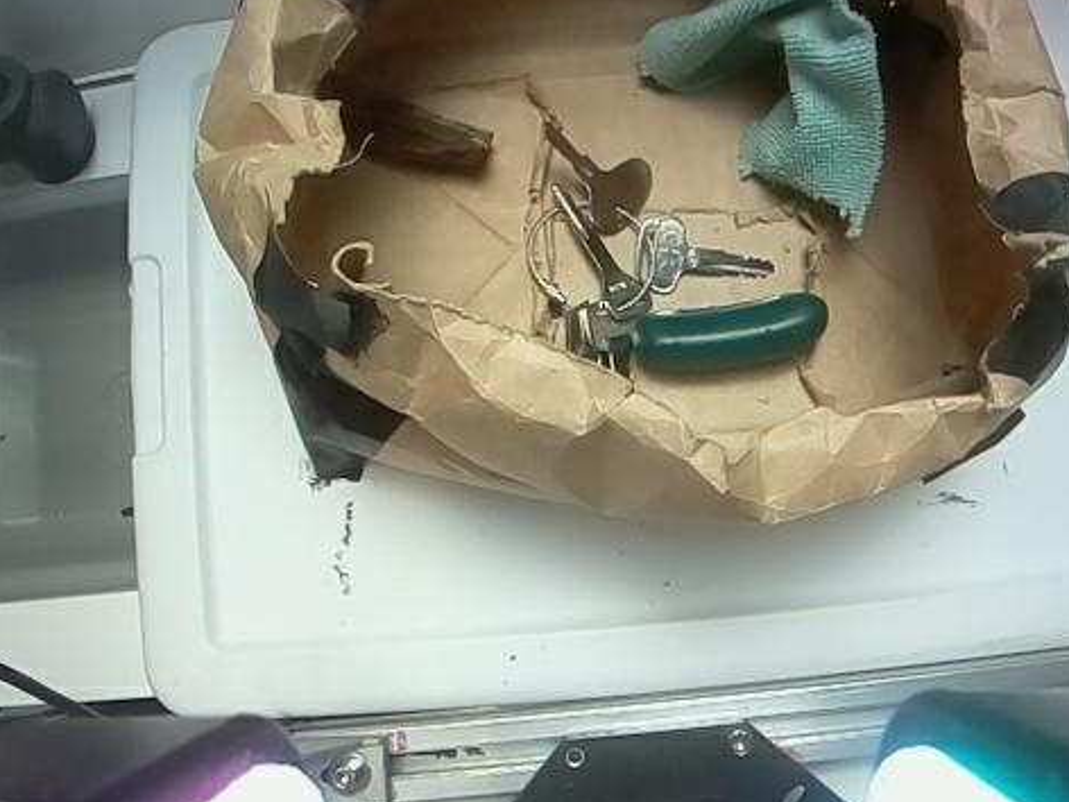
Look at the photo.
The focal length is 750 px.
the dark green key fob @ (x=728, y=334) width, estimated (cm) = 2.4
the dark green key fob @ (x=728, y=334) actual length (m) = 0.072
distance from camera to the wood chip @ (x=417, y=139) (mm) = 286
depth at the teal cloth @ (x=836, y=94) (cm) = 25.1
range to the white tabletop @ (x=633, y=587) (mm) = 293
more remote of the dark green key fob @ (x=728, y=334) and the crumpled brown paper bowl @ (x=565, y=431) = dark green key fob
